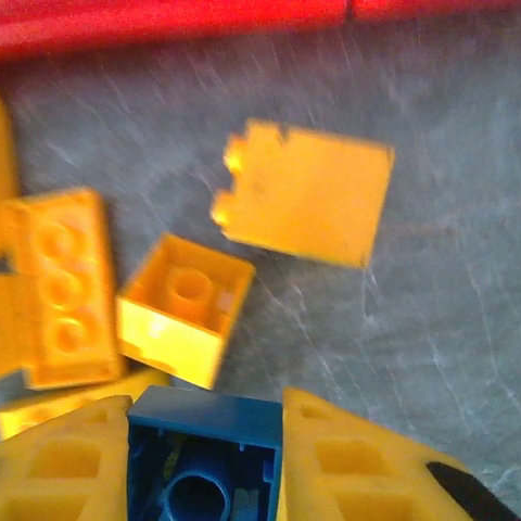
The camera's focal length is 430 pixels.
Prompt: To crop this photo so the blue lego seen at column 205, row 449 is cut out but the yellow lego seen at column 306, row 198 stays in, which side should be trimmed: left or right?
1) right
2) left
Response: 2) left

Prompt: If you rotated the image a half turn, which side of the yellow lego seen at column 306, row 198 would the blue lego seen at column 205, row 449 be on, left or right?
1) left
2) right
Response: 2) right

